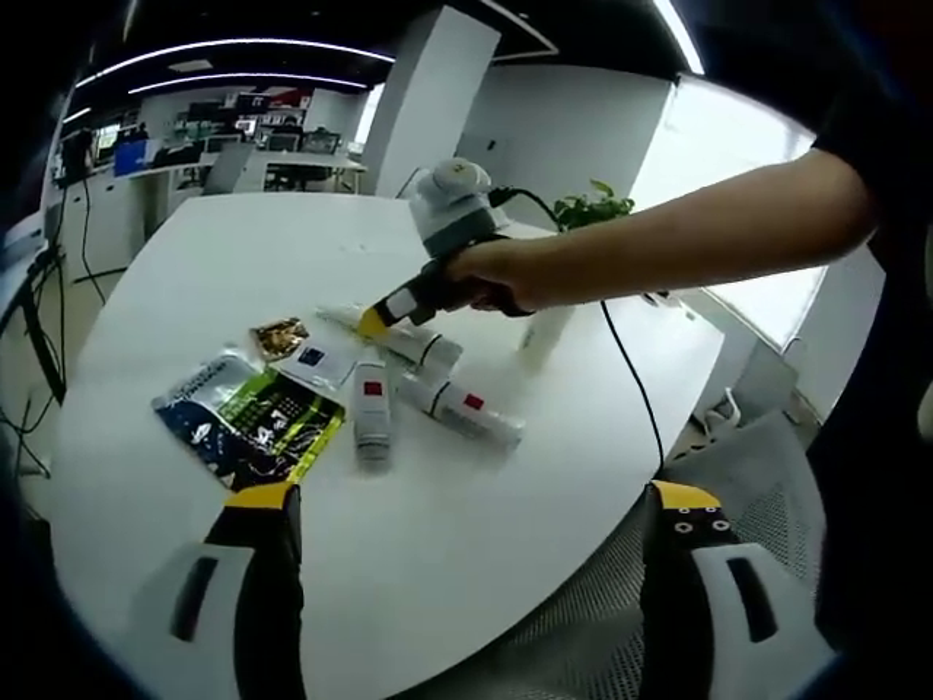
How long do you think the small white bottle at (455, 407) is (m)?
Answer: 0.12 m
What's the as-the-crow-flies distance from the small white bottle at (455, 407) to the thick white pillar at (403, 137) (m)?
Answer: 2.90 m
